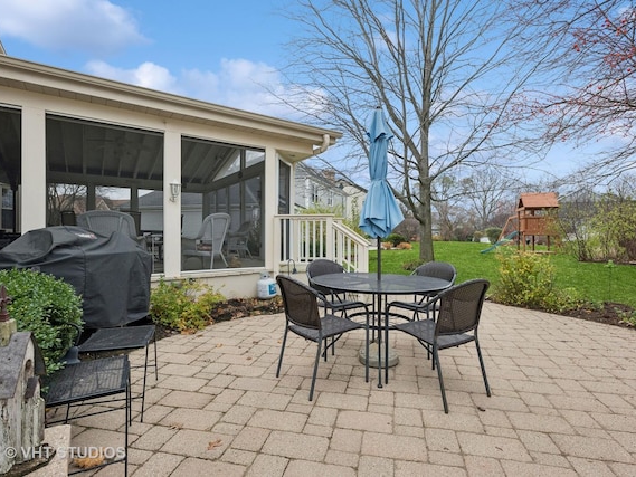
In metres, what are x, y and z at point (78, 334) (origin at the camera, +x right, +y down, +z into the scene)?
(-1.60, 0.64, 2.46)

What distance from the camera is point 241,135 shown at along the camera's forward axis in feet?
19.4

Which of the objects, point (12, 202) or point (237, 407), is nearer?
point (237, 407)

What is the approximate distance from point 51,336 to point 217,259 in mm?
3972

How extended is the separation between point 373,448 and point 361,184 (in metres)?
8.86

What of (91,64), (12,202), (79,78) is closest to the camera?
(79,78)

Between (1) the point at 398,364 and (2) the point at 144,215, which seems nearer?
(1) the point at 398,364

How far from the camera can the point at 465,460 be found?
1.87 metres

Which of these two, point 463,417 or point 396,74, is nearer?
point 463,417

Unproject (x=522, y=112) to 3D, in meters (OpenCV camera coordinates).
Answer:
(3.23, -1.99, 5.69)

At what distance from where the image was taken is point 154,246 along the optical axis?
18.5 feet

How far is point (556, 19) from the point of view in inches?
184

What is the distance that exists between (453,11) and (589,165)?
525 cm

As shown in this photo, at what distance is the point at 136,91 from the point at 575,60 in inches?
231

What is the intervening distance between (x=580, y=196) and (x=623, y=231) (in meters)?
3.30

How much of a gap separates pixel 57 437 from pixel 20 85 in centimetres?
433

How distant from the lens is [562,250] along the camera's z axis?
10.5 meters

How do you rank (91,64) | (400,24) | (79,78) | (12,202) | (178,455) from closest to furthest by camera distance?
(178,455)
(79,78)
(12,202)
(400,24)
(91,64)

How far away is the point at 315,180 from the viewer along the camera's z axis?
11.5 meters

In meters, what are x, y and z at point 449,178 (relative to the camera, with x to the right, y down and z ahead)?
(4.59, -2.10, 12.57)

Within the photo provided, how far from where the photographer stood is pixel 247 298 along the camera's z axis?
593 cm

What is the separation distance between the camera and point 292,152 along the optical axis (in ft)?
21.5

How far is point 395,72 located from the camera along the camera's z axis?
906cm
